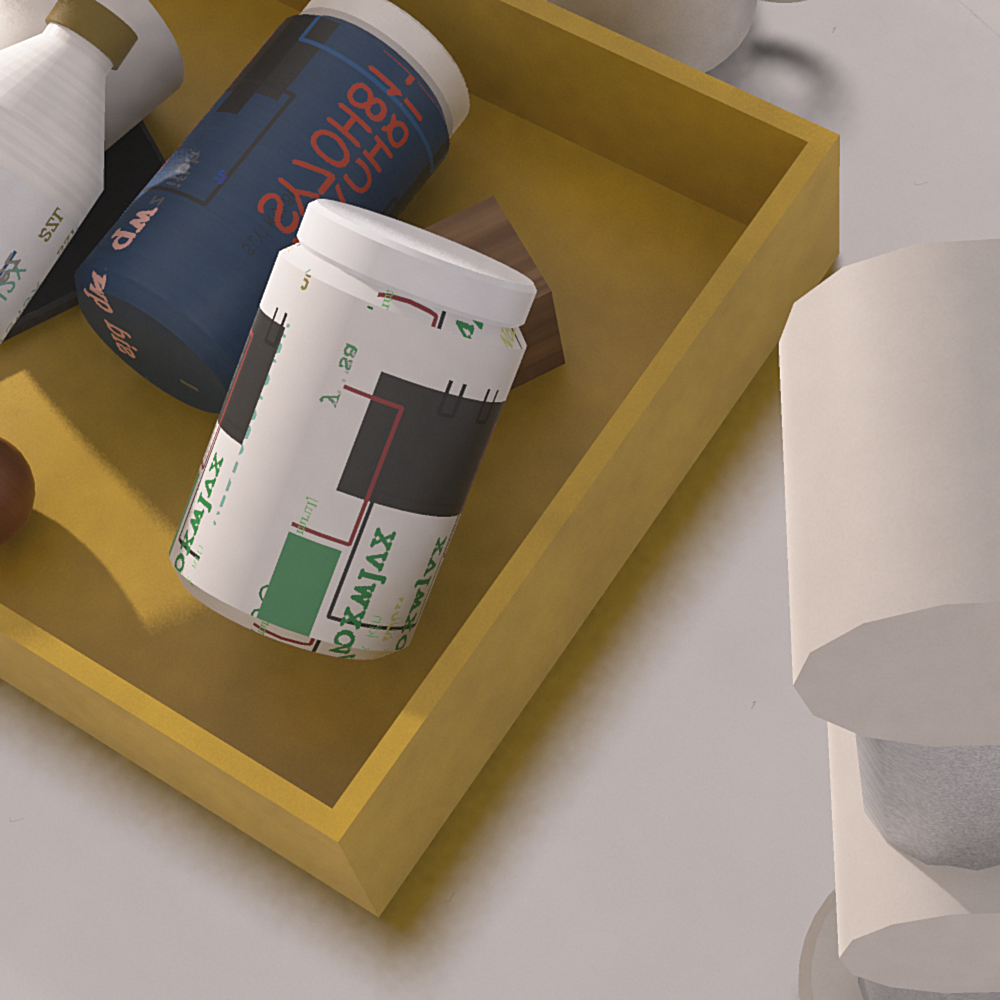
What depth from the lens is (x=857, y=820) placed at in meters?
0.590

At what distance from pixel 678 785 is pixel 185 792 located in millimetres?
168

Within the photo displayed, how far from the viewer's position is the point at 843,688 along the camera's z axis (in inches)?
17.44

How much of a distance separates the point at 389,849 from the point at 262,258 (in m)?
0.212

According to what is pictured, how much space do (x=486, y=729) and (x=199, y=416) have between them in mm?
176

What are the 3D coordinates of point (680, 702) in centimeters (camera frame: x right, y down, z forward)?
(6.2, 6.9, 82.5)

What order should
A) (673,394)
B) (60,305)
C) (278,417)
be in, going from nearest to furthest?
(278,417)
(673,394)
(60,305)

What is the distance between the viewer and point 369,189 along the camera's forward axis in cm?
86.8

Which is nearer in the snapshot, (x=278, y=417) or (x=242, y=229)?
(x=278, y=417)

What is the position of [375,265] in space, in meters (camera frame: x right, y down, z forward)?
(-0.039, -0.073, 0.750)

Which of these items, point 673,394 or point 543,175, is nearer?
point 673,394

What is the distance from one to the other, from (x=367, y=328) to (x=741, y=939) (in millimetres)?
232

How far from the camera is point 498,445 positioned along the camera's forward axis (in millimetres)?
876

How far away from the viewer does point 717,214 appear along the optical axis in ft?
2.987

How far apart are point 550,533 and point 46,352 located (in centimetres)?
24.5

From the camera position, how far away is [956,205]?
903mm

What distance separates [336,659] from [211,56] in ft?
0.900

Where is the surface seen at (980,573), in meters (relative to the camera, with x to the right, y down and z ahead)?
(0.082, 0.013, 0.411)

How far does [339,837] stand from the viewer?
2.420ft

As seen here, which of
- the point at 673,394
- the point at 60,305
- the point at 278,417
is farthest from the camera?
the point at 60,305

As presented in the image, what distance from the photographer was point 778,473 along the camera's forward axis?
2.823 feet

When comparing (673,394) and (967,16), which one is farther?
(967,16)

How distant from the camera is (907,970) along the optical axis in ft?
1.973
